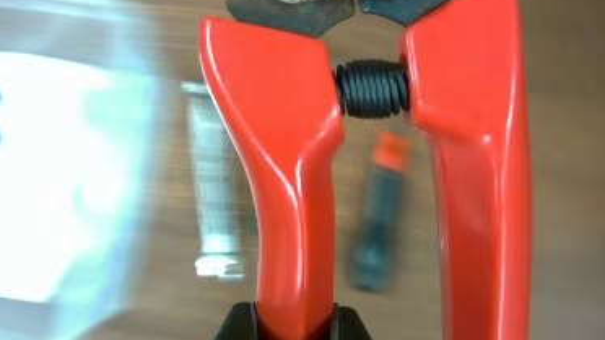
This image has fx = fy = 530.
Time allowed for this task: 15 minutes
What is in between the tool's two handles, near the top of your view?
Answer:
A black coiled spring is between the two handles.
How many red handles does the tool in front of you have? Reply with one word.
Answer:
Two
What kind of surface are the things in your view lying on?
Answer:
A brown, wood-like surface
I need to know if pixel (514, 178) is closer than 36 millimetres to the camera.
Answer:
nope
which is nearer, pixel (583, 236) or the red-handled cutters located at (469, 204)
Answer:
the red-handled cutters located at (469, 204)
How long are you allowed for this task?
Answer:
I am allowed 15 minutes for this task.
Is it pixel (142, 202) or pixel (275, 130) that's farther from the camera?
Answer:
pixel (142, 202)
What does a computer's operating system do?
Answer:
It manages the computer's hardware and lets other programs run on it.
